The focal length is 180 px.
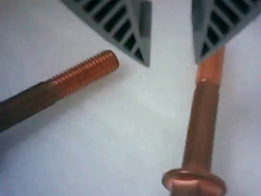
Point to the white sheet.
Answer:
(101, 139)

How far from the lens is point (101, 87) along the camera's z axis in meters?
0.17
